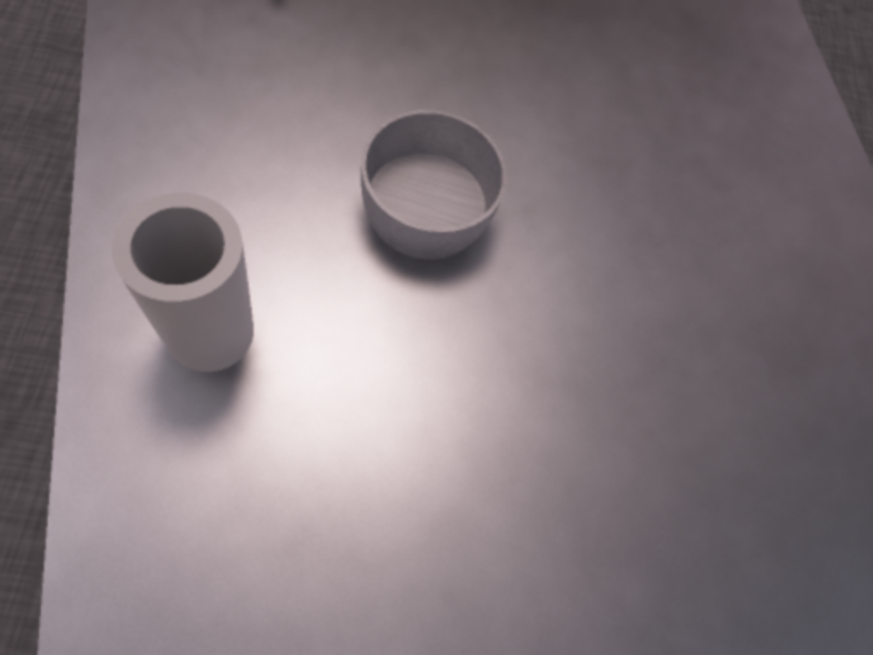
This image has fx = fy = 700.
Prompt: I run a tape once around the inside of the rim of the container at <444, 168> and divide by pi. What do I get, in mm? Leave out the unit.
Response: 50

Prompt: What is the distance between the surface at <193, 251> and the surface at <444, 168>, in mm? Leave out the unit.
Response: 109

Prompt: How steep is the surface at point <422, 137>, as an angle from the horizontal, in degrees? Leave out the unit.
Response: 83

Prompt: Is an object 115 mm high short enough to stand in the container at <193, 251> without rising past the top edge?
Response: No

